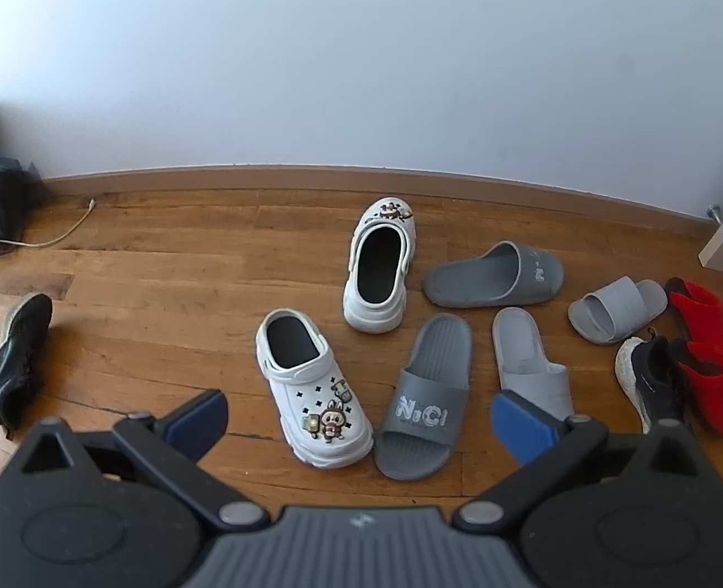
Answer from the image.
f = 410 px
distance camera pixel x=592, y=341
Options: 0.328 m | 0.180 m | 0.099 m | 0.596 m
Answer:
0.596 m
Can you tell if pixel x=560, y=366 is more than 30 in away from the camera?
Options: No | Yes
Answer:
No
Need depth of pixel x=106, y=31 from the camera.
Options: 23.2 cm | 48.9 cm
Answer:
48.9 cm
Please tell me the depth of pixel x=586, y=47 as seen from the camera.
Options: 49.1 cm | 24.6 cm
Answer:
49.1 cm
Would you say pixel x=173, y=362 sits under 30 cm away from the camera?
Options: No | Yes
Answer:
No
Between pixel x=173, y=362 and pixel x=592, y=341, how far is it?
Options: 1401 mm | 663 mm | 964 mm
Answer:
663 mm
